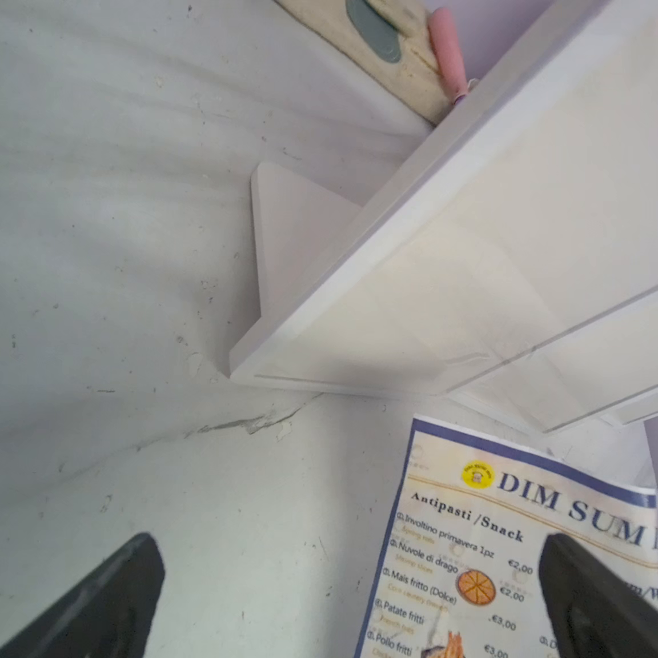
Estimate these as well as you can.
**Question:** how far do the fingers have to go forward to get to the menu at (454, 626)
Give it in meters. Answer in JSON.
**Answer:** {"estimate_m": 0.030}

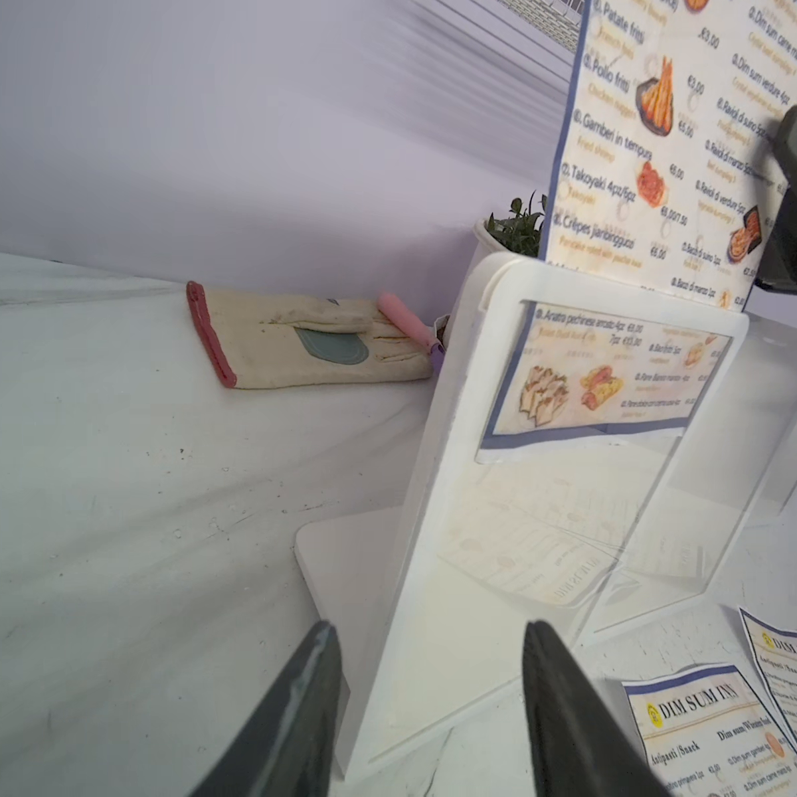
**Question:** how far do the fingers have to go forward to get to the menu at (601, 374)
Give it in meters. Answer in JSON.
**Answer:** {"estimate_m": 0.084}

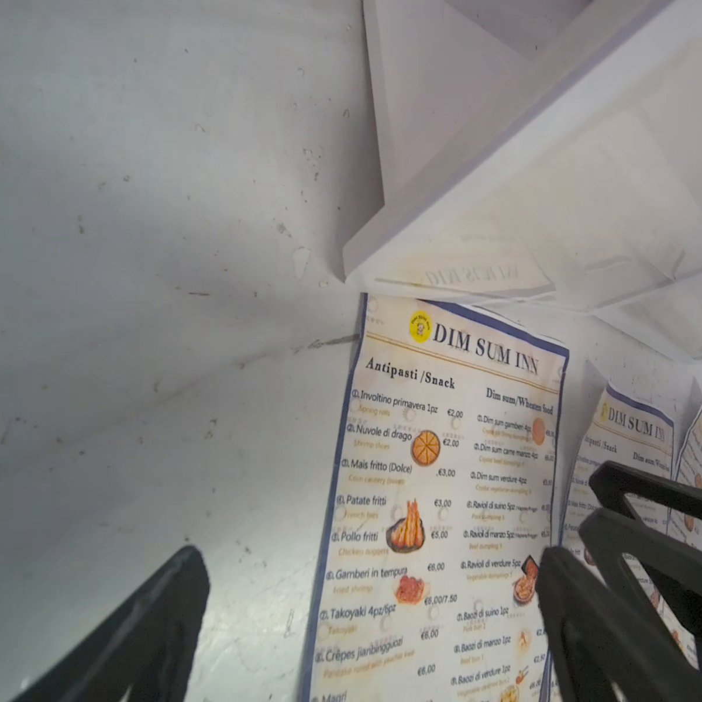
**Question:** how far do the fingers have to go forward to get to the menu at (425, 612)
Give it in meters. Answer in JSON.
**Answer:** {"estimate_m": 0.039}

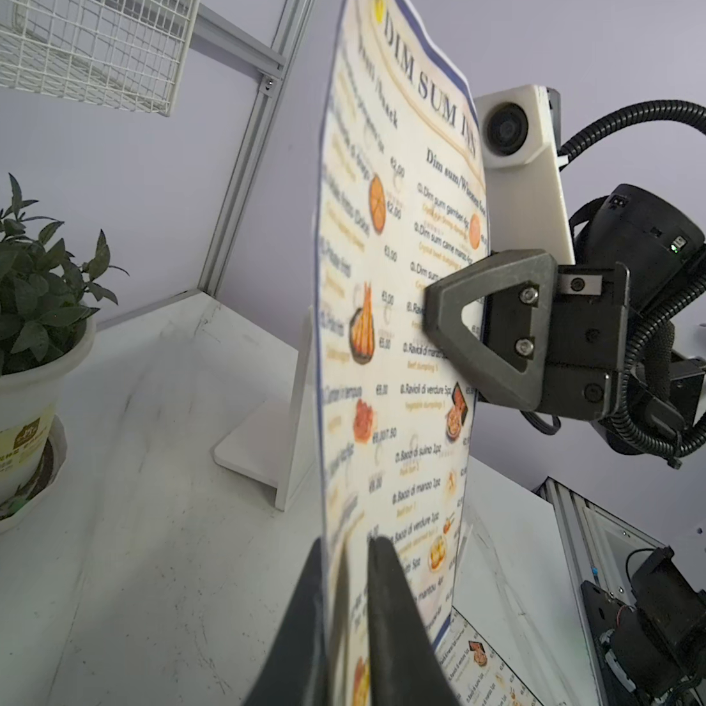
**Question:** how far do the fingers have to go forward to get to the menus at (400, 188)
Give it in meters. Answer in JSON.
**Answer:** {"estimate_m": 0.072}

